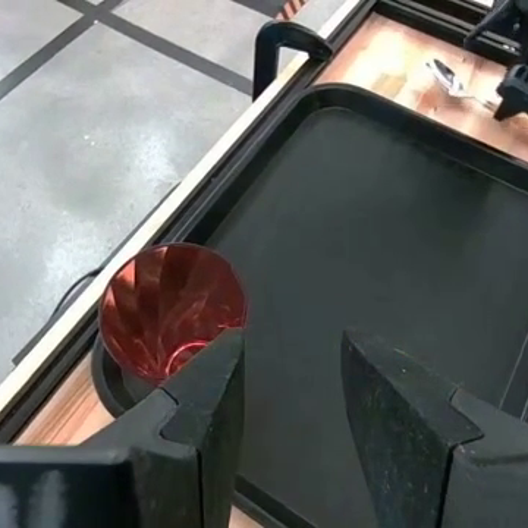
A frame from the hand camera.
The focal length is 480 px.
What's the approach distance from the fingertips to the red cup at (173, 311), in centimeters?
21.9 cm
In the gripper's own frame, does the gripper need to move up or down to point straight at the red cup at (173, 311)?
Down
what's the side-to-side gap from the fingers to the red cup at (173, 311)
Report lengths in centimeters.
Left: 7.1 cm
